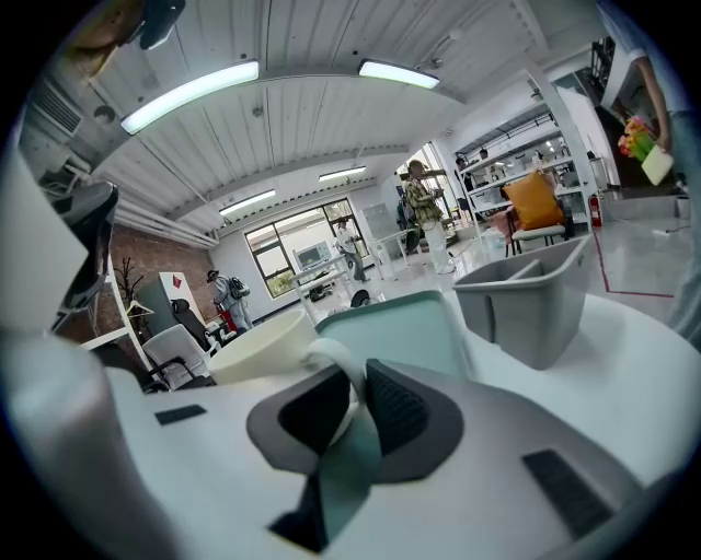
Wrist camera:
(1) Length of the straight line joining the surface at <213, 236> and the surface at <397, 266>?
Solution: 5.07 meters
(2) Estimate the true distance between the surface at <354, 185> and the surface at <375, 173>.
Solution: 0.78 meters
(3) Tell me which of the surface at <397, 266> and the surface at <354, 185> sits nearer to the lens.
Solution: the surface at <397, 266>
(4) Tell me the distance between the surface at <262, 207> and the surface at <274, 265>.
Solution: 1.70 meters
(5) Is the surface at <375, 173> at a shallower depth than the surface at <213, 236>? Answer yes or no.
Solution: no
(6) Pick the farther one: the surface at <262, 207> or the surface at <274, 265>.
Solution: the surface at <274, 265>
(7) How far is the surface at <254, 296> from me, looking through this camera?
Solution: 4.37 meters
